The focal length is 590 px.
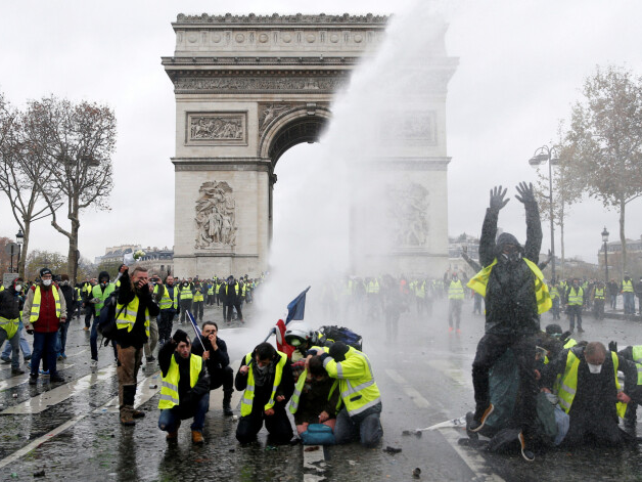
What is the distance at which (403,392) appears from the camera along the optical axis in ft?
25.6

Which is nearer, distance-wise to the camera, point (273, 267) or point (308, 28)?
point (273, 267)

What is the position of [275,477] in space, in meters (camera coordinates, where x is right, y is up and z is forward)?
(-0.36, -1.86, 4.68)

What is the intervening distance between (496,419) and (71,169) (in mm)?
32898

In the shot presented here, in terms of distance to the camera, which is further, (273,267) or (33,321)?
(273,267)

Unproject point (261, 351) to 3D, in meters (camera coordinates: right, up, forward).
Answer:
(-0.59, -1.08, 5.81)

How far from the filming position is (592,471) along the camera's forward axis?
475 centimetres

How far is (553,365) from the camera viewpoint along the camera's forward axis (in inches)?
229

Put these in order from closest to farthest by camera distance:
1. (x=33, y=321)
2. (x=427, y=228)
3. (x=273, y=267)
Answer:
1. (x=33, y=321)
2. (x=273, y=267)
3. (x=427, y=228)

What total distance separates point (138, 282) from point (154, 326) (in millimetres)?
4563

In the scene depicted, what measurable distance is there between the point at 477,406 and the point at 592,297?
19.9 meters

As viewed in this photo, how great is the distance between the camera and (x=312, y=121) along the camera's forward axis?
115 feet

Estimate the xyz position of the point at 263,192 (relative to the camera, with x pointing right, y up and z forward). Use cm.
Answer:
(-324, 270, 3322)

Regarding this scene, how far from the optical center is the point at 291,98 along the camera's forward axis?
33890 millimetres

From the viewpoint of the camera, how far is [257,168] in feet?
109

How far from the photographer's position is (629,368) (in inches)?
235

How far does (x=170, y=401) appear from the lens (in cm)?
572

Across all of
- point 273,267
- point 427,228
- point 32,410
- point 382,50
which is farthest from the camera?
point 427,228

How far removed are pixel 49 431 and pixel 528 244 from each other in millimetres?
5175

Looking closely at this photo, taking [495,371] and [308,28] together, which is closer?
[495,371]

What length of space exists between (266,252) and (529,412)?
1105 inches

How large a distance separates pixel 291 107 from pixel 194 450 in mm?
29951

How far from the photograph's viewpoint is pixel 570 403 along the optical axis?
5685 mm
